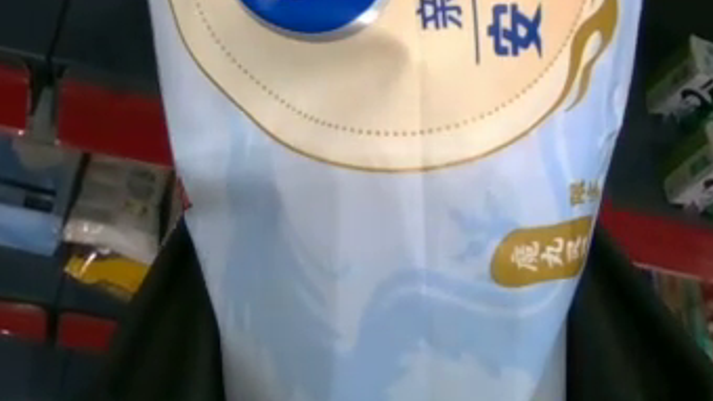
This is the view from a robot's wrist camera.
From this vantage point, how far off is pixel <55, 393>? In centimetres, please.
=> 103.0 cm
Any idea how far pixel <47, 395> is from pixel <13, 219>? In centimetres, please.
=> 44.0 cm
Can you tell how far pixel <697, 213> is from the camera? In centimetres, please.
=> 49.9 cm
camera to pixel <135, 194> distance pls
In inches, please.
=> 30.3 in
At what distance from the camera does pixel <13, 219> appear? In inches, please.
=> 27.9 in
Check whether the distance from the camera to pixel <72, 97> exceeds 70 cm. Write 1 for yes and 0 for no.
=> 0
